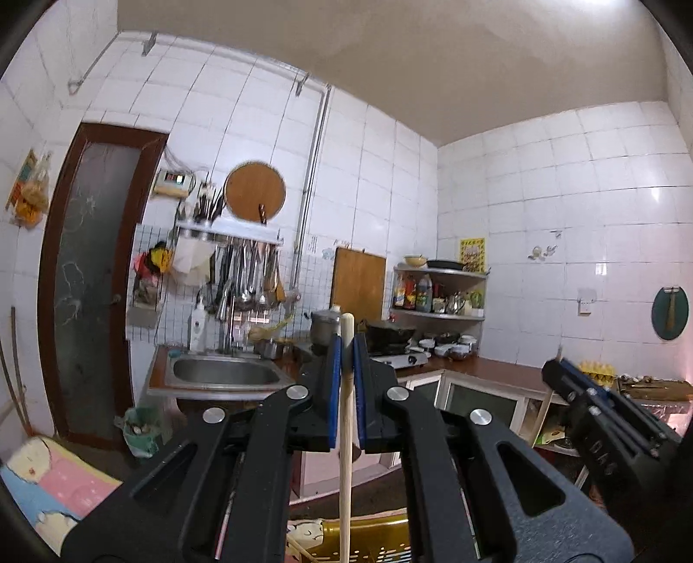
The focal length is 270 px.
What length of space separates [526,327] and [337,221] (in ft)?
5.082

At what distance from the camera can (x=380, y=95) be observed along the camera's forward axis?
1790mm

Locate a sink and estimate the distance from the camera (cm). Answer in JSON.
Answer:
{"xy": [223, 375], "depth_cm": 96.6}

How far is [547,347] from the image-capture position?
4.650ft

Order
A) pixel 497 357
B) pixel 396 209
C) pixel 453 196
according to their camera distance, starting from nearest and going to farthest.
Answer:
pixel 497 357
pixel 396 209
pixel 453 196

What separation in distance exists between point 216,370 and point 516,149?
8.432 feet

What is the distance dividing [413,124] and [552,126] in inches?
50.89

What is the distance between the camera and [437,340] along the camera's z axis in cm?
205.3

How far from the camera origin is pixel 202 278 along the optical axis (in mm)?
1184

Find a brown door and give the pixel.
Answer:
[87,277]

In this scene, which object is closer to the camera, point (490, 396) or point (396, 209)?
point (490, 396)

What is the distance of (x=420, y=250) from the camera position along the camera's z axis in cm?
225.0

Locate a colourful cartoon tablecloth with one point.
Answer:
[52,485]

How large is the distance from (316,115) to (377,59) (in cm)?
61.2

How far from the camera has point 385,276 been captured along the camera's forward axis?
1995 millimetres

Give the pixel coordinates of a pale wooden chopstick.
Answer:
(345, 433)

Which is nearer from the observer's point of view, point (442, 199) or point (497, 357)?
point (497, 357)

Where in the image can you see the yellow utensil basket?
(368, 539)

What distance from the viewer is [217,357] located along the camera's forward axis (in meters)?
1.162

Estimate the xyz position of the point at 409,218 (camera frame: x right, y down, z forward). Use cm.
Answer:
(52.9, -47.7, 217.1)

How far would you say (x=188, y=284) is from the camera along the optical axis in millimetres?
1123

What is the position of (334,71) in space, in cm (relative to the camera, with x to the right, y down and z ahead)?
(-8.6, -149.6, 153.9)
